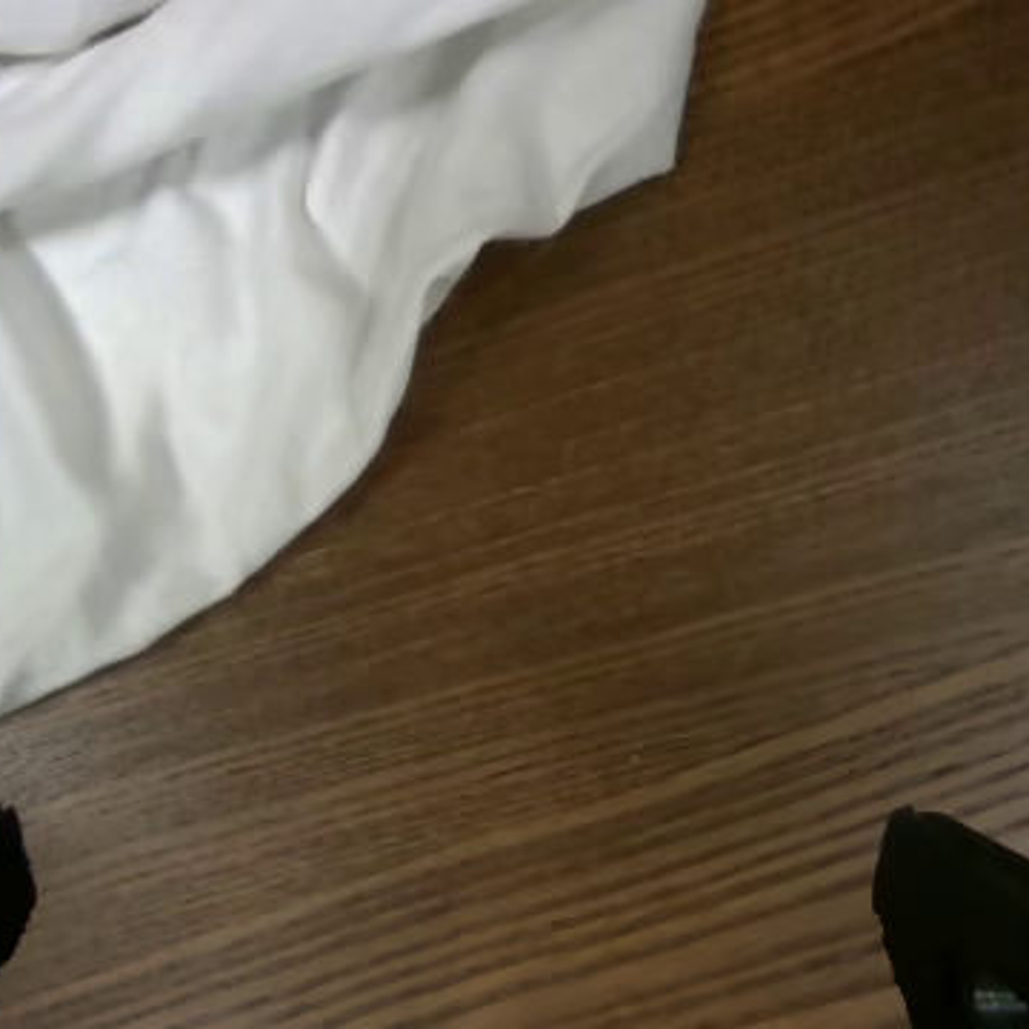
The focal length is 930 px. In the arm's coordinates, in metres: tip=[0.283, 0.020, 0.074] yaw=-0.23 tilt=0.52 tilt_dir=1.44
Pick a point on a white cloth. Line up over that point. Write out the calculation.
White cloth: pixel (7, 258)
Going straight down, the gripper lands at: (479, 728)
Error right in the picture: about -0.101 m
Error up in the picture: about 0.098 m
Picture right, in the arm's axes = (cos(yaw), sin(yaw)) = (cos(-0.23), sin(-0.23)) = (0.974, -0.228)
Picture up, in the arm's axes = (-sin(yaw), cos(yaw)) = (0.228, 0.974)
Move = error right * picture right + error up * picture up = -0.101 * (0.974, -0.228) + 0.098 * (0.228, 0.974) = (-0.076, 0.118) m
Target = tip + move = (0.283, 0.020) + (-0.076, 0.118) = (0.207, 0.138) m
Length of the move = sqrt((-0.076)^2 + 0.118^2) = 0.140 m
Lined up already (within 0.02 m)? 0.140 >= 0.02, so no
